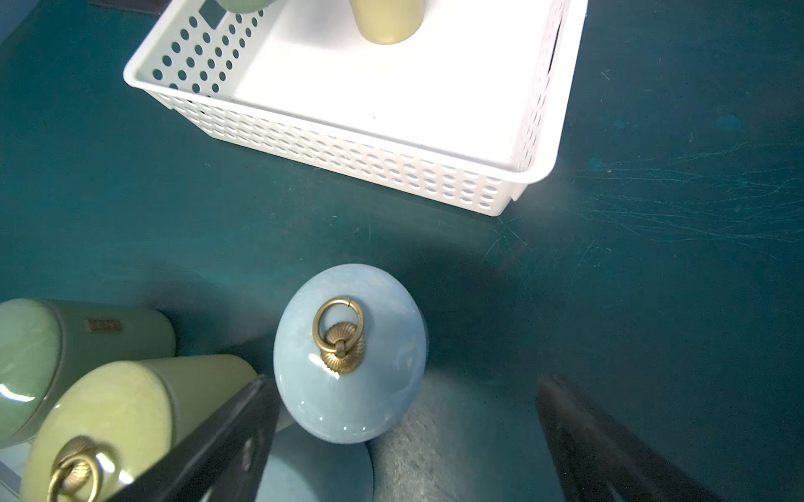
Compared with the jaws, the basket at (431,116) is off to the right.
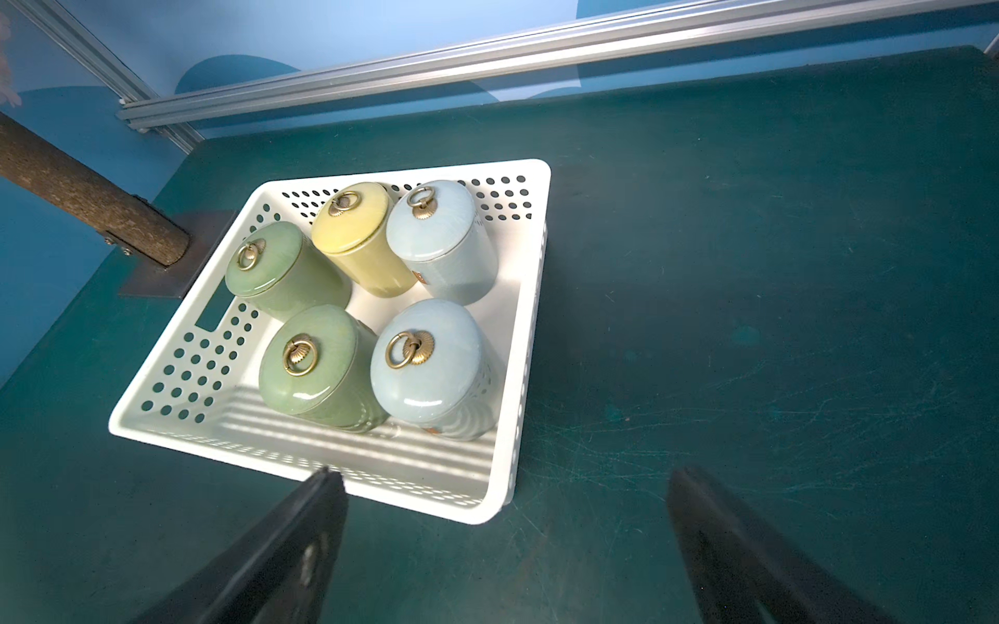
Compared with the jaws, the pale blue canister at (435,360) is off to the left.
